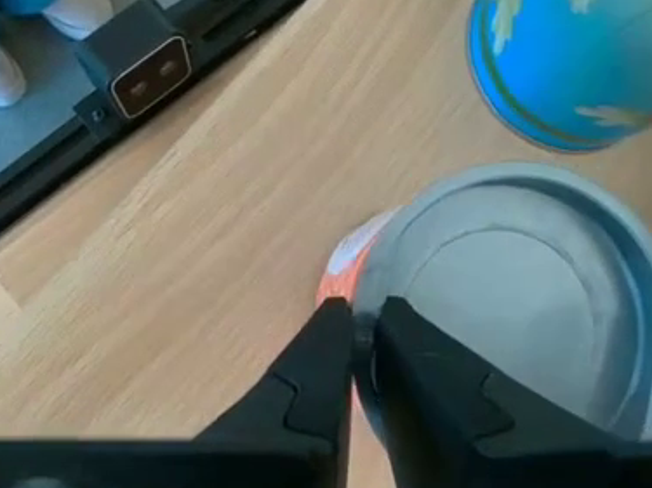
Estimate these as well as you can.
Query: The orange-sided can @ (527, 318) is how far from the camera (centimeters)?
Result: approx. 10.9 centimeters
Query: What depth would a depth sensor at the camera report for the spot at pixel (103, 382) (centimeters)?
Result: approx. 14.6 centimeters
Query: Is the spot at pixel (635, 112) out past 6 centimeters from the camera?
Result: yes
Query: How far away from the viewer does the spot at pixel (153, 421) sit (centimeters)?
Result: approx. 14.7 centimeters
